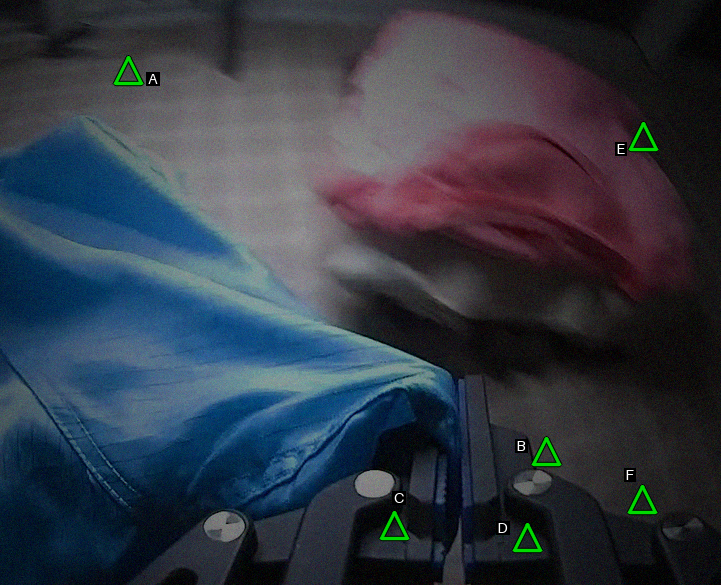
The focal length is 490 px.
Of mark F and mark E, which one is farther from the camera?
mark E

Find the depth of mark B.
about 328 mm

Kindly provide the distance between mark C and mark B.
about 294 mm

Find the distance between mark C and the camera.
about 77 mm

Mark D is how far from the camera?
about 69 mm

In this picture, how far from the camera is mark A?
about 448 mm

